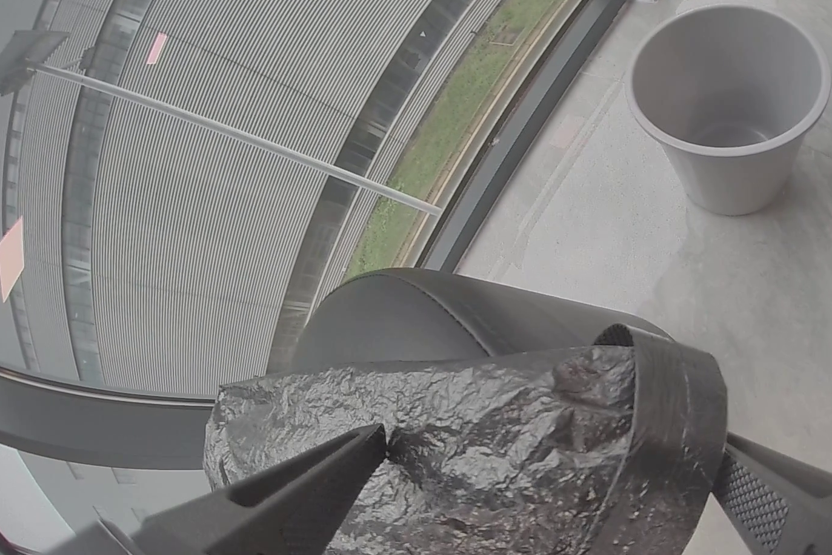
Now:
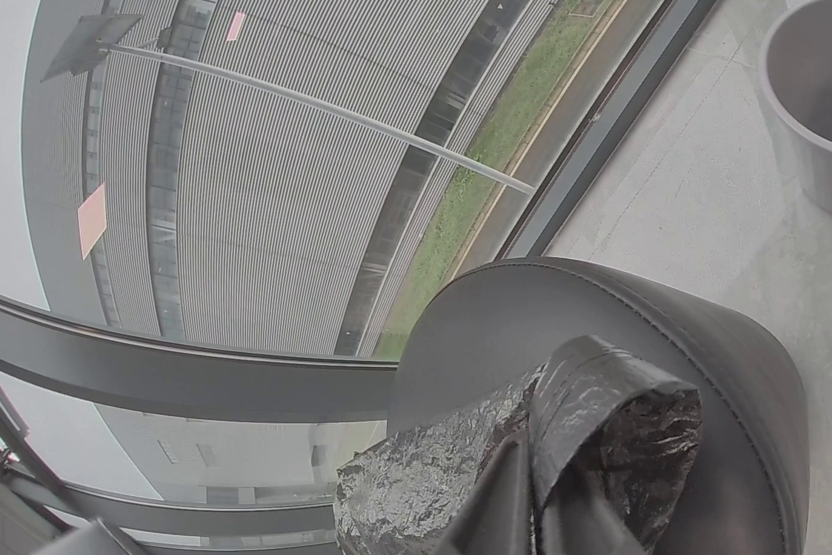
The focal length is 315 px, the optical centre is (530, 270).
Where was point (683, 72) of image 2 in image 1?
[577, 95]
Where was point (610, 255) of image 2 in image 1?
[514, 273]
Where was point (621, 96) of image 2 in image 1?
[519, 120]
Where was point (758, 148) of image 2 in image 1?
[645, 161]
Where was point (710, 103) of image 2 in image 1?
[601, 122]
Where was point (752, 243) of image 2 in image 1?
[643, 249]
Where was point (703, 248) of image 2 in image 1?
[598, 258]
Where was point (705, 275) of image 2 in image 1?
[602, 283]
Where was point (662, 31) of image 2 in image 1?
[557, 57]
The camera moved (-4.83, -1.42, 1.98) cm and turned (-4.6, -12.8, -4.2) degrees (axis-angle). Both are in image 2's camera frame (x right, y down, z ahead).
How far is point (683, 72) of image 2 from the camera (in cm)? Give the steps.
Same point in image 1: (577, 95)
Lens distortion: too large to triangulate
Estimated depth ~ 56.4 cm
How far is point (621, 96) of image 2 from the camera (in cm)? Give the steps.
Same point in image 1: (519, 120)
Lens distortion: too large to triangulate
Estimated depth ~ 62.1 cm
